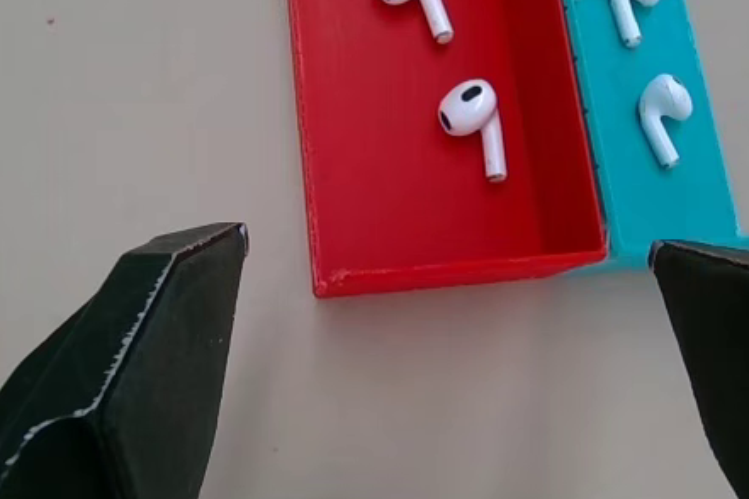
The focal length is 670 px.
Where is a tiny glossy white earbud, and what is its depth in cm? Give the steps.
Position in the image: (664, 97)
Edge pixels: (653, 150), (673, 76)
Span in the image = √((673 − 653)² + (150 − 76)²) = 77 px
Actual span ≈ 2.6 cm
Distance from the camera = focal length × actual span / span in the image = 670 × 2.6 / 77 = 22.6 cm
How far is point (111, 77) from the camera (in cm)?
18.4
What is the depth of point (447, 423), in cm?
18.4
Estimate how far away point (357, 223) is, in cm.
19.0
